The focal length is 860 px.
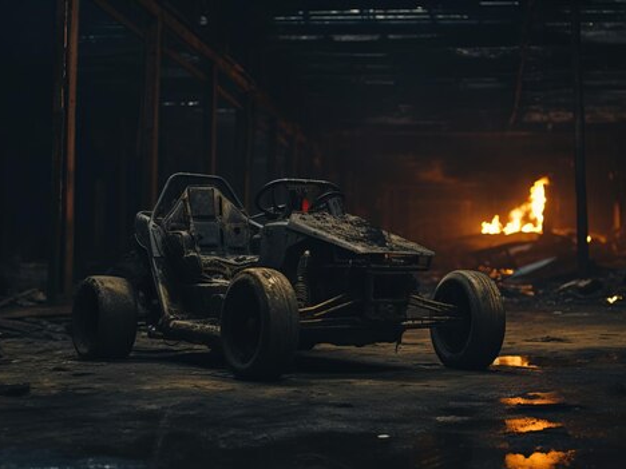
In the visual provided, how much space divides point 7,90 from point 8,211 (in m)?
3.11

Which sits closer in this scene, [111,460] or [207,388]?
[111,460]

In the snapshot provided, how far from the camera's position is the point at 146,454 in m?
3.44

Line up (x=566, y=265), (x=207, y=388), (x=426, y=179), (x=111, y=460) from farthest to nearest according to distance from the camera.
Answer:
(x=426, y=179)
(x=566, y=265)
(x=207, y=388)
(x=111, y=460)

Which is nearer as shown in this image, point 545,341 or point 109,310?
point 109,310

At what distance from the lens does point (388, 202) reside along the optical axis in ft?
138

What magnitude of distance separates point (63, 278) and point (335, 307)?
16.0 feet

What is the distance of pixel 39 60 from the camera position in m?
19.0

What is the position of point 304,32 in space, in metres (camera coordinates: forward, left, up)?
(18.33, 0.18, 4.29)

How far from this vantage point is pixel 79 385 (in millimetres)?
5535

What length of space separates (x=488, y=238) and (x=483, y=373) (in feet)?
77.6

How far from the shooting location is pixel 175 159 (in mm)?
27957

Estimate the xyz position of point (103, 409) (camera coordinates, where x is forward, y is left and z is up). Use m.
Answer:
(4.54, 1.10, -0.92)

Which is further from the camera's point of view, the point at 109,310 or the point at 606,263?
the point at 606,263

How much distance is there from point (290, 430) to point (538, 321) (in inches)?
322

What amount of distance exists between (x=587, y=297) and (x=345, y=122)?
14916mm

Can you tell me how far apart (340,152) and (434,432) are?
30295 mm

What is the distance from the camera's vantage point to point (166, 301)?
7264 millimetres

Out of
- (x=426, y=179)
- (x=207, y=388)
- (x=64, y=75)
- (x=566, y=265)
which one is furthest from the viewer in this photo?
(x=426, y=179)

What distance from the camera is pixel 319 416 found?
4.33 meters

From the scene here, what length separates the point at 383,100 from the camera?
25.5 m

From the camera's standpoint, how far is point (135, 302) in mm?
7352

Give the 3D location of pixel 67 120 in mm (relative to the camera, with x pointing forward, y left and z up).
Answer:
(9944, 2819, 1306)
